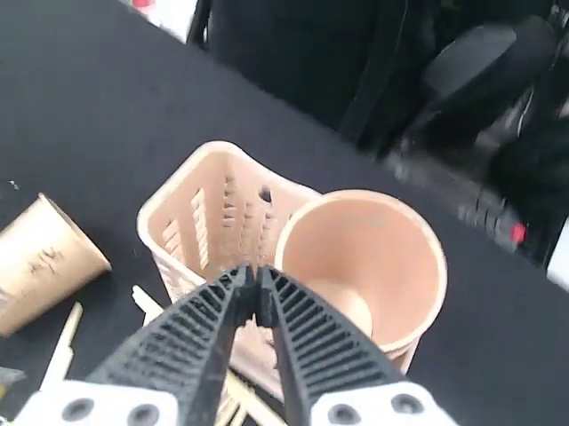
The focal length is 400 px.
Input: How much further from the lens than the spot at (420,374) is the spot at (59,141) (centimetres)?
Output: Approximately 6.8cm.
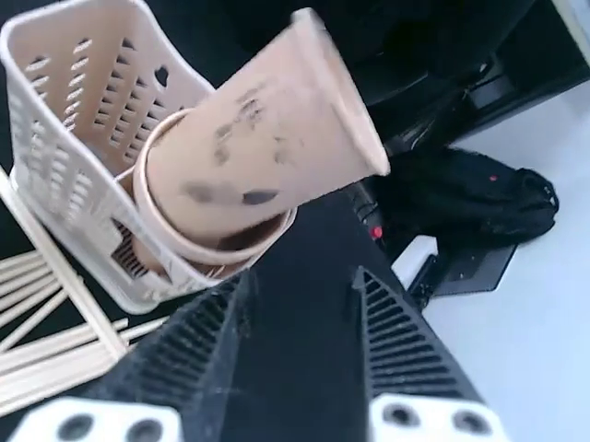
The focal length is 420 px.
Input: How much further from the lens than the spot at (144,283) is the spot at (546,215) (centimetres)?
Output: Approximately 63.6cm.
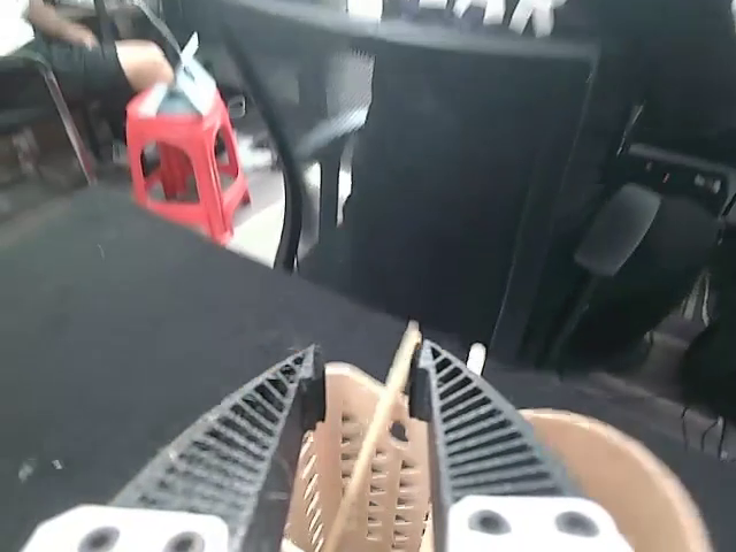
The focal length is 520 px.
Input: How much further from the lens than the spot at (60,327) is the spot at (259,216) (centimetres)?
Output: Approximately 107.1cm.
